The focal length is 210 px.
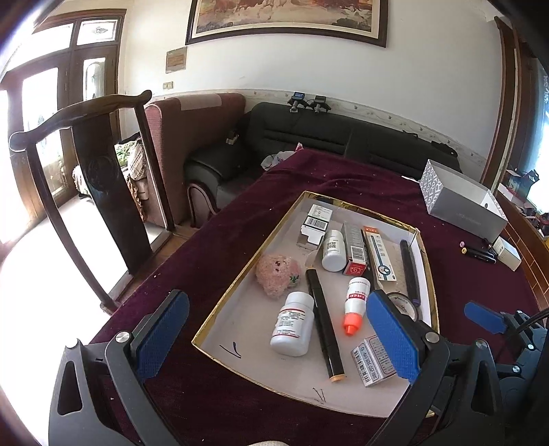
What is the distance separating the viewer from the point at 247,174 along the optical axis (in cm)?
129.8

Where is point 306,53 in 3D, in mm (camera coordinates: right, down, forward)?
(248, -1400, 1190)

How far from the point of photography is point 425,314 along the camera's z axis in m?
0.19

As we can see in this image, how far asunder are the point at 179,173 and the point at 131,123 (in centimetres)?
186.8

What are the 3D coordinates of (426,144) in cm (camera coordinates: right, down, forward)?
(114.2, -65.9, 118.2)

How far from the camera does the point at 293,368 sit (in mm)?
164

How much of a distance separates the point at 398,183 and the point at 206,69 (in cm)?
195.3

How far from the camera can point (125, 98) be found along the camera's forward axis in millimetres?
361

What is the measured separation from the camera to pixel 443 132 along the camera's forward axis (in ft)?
3.78

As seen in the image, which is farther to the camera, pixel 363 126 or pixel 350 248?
pixel 363 126

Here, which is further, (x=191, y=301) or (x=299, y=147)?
(x=299, y=147)

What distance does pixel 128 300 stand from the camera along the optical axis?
19.1cm

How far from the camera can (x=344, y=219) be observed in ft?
1.16

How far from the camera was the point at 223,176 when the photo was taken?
1184mm

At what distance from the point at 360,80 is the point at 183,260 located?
1.71 m

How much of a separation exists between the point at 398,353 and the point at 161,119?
4.016ft

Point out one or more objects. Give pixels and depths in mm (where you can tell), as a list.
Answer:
- dark wooden chair (93,178)
- pink plush (276,274): 221 mm
- grey open box (462,204)
- orange-capped bottle (355,304): 203 mm

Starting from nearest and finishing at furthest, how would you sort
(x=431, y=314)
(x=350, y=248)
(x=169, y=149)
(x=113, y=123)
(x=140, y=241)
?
(x=431, y=314) < (x=350, y=248) < (x=140, y=241) < (x=169, y=149) < (x=113, y=123)
